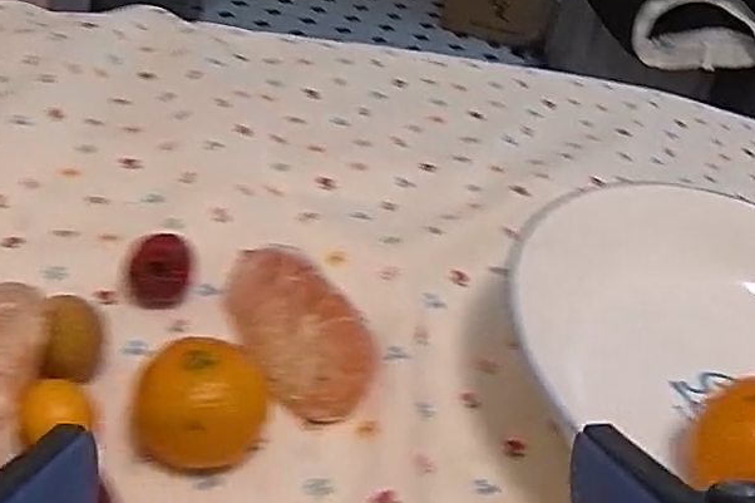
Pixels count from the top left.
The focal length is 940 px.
Suppose the image is mirrored across its horizontal midline. Is the orange located at [197, 413] then left or right of centre?
Left
With a gradient filter shading the upper part of the frame, which of the orange located at [197, 413] or the smaller fruit located at [162, 260] receives heavier shading?
The smaller fruit
Sweeping sideways from the photo's centre, which direction gets you to the orange located at [197, 413] before you hit the edge, right or left?
Left
